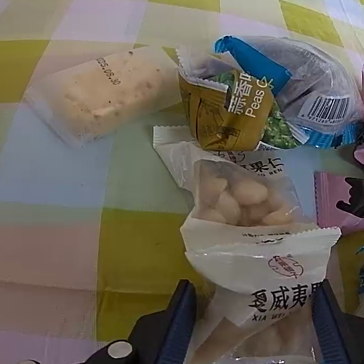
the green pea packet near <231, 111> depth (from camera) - 14 cm
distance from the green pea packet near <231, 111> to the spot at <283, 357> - 10 cm
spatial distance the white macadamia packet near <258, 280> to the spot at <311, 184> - 9 cm
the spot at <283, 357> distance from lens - 11 cm
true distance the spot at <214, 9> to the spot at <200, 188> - 17 cm
